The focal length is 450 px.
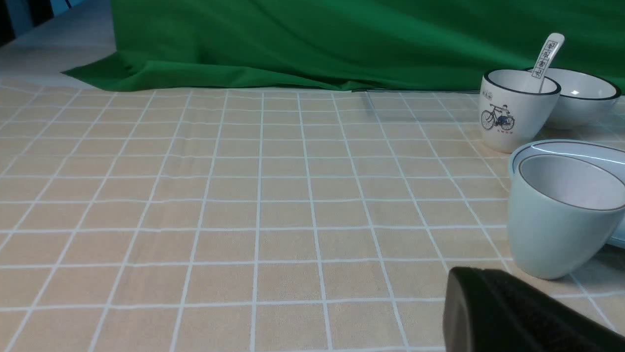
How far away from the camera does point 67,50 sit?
0.717m

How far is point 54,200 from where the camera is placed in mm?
387

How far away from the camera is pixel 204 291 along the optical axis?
12.11 inches

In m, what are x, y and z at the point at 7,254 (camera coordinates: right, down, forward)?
(-0.224, 0.058, 0.329)

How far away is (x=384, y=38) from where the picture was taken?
62.2 centimetres

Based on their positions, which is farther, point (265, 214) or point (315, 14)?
point (315, 14)

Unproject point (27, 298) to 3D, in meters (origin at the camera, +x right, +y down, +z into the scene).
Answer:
(-0.188, 0.081, 0.295)

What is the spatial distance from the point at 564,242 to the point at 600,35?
487mm

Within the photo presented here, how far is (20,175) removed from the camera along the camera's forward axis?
0.419 meters

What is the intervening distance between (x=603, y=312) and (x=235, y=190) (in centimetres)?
30.3

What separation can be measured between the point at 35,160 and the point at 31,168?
0.056 feet

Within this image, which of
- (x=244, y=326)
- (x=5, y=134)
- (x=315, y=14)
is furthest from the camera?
(x=315, y=14)

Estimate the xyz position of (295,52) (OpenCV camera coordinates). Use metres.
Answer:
(-0.024, -0.173, 0.626)

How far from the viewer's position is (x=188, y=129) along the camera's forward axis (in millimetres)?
510

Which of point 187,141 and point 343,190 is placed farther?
point 187,141

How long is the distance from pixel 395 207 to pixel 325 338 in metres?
0.158

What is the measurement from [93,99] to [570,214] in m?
0.537

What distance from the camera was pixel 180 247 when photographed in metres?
0.344

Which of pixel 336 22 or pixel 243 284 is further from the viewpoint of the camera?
pixel 336 22

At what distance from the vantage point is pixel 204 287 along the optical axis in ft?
1.021

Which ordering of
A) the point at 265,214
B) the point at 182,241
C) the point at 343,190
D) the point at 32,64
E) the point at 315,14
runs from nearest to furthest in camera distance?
the point at 182,241
the point at 265,214
the point at 343,190
the point at 315,14
the point at 32,64

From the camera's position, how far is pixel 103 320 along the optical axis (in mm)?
284

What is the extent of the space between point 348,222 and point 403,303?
94 mm
